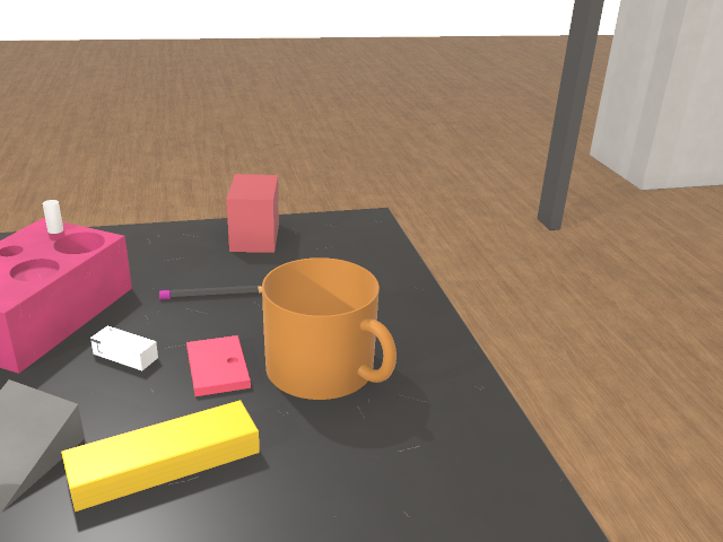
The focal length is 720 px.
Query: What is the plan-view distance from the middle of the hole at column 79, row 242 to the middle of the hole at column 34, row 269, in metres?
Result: 0.06
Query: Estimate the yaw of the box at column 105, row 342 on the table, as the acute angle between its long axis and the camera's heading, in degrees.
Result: 67
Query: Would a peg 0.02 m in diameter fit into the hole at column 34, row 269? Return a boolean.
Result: True
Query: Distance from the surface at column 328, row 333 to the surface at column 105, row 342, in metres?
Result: 0.20
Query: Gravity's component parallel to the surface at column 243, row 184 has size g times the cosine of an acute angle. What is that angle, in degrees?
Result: 90
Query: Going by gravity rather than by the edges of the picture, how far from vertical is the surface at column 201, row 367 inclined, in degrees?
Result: 90
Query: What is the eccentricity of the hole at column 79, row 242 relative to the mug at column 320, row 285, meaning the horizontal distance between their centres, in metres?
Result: 0.25
